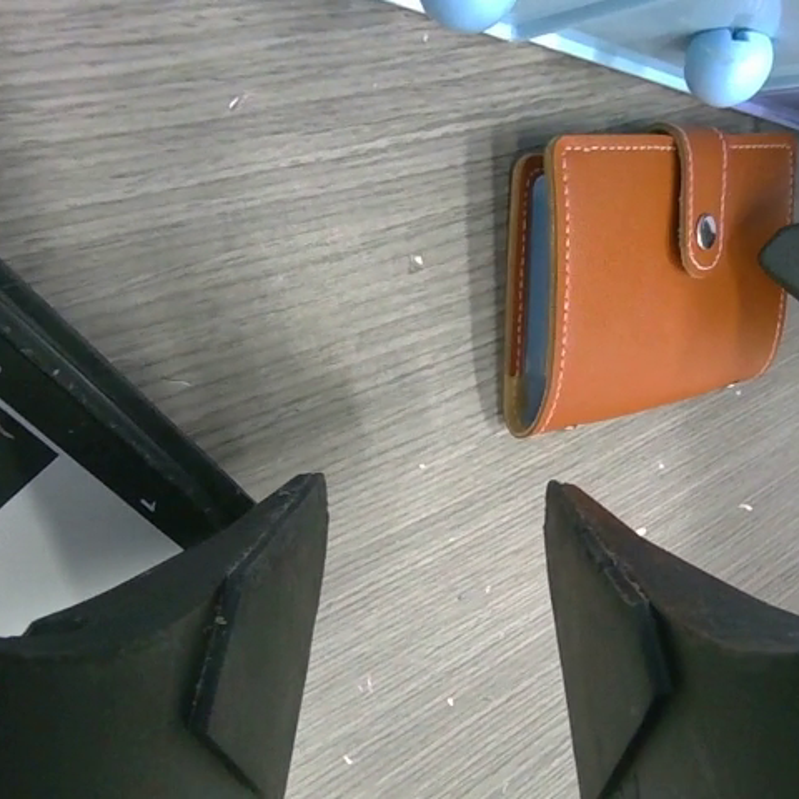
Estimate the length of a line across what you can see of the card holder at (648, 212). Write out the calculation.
Real size ≈ 7.4 cm
Edges: (642, 408), (654, 136)
Size in pixels = √((654 - 642)² + (408 - 136)²) = 272 px
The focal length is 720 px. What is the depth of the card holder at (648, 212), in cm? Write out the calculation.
Distance from the camera = focal length × real size / size in pixels = 720 × 7.4 / 272 = 19.6 cm
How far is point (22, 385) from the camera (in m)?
0.115
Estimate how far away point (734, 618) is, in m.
0.075
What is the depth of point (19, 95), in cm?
12.2
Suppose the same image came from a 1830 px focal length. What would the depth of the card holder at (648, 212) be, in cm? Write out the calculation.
Distance from the camera = focal length × real size / size in pixels = 1830 × 7.4 / 272 = 49.8 cm
